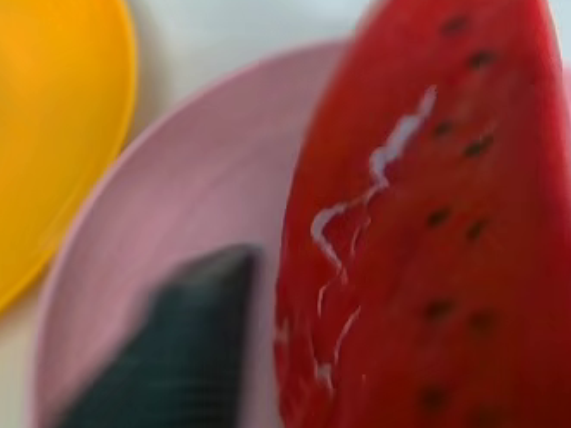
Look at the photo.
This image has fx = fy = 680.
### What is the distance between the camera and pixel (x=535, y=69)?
It's roughly 102 millimeters from the lens.

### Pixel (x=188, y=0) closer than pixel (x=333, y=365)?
no

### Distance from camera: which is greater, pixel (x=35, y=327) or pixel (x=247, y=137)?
Pixel (x=247, y=137), I'd say.

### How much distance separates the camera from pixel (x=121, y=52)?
Somewhere near 214 millimeters.

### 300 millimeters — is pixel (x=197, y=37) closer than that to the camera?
yes

